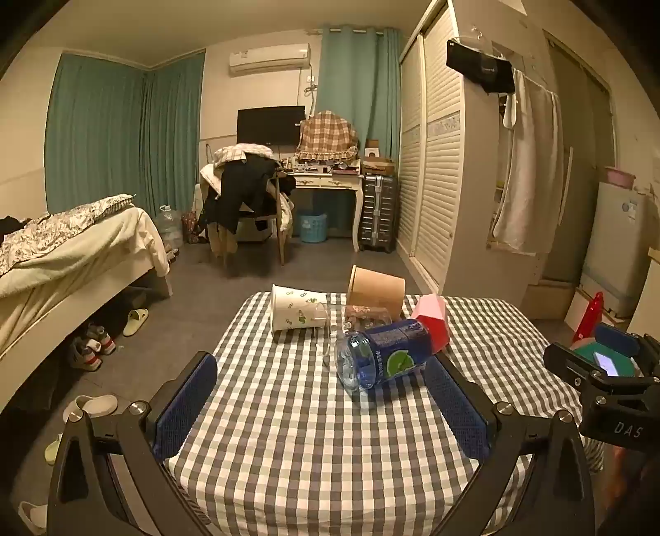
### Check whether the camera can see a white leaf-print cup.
Yes

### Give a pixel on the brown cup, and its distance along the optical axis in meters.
(376, 290), 0.4 metres

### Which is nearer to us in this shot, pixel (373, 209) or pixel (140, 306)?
Pixel (140, 306)

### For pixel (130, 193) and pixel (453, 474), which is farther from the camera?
Pixel (130, 193)

